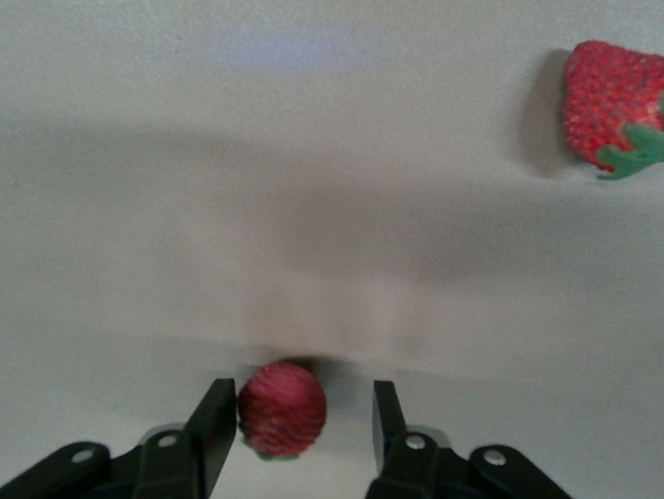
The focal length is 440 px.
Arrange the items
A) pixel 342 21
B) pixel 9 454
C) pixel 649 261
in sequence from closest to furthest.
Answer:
1. pixel 342 21
2. pixel 649 261
3. pixel 9 454

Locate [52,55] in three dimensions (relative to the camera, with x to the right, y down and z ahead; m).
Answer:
(-0.087, -0.060, 0.134)

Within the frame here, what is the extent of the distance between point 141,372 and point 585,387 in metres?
0.172

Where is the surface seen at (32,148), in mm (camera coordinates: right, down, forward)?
(-100, -33, 144)

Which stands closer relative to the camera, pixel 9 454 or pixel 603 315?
pixel 603 315

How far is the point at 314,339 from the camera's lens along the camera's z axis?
6.39 inches

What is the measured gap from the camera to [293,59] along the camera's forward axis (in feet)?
0.434

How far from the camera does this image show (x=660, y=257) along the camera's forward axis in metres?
0.148

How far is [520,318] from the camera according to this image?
157mm

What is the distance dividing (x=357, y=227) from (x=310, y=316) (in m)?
0.038

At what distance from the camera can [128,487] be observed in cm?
10.2

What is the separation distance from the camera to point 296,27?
5.09 inches

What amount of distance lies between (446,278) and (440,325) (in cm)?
1.9

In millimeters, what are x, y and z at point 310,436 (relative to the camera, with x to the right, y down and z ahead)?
(-7, 64, 149)

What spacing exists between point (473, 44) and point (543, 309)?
0.307 ft

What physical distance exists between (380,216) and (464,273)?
0.119ft

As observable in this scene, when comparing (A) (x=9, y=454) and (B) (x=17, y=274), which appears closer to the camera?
(B) (x=17, y=274)

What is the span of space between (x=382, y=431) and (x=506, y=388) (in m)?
0.068

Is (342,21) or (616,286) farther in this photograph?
(616,286)

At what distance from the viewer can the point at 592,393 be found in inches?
6.52

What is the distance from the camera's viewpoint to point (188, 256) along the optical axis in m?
0.154

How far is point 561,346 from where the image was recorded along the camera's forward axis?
6.29 inches

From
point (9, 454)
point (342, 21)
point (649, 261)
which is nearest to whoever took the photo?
point (342, 21)
